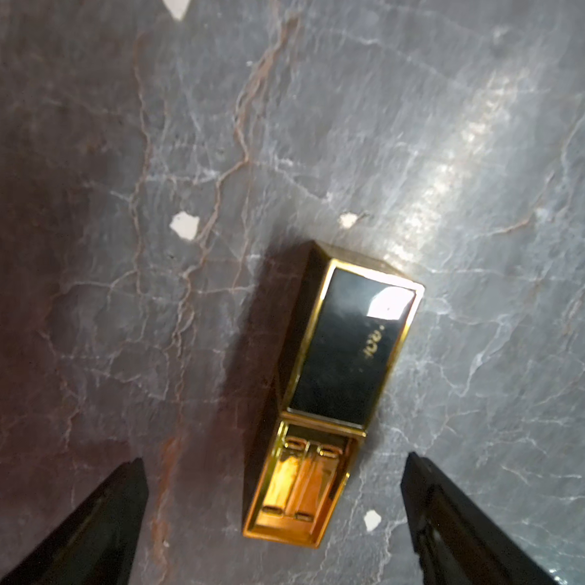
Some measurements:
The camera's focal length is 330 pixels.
[request] Looking through the gripper camera, what's the vertical distance between the gripper's aim line and the square gold-and-black lipstick case at 358,301? I need it in metres. Use signs: + is down.
[reply] -0.05
[request] The square gold-and-black lipstick case at 358,301 left of the gripper?
[reply] no
[request] At what distance from the camera does the square gold-and-black lipstick case at 358,301 appear? I need it in metres.
[reply] 0.07
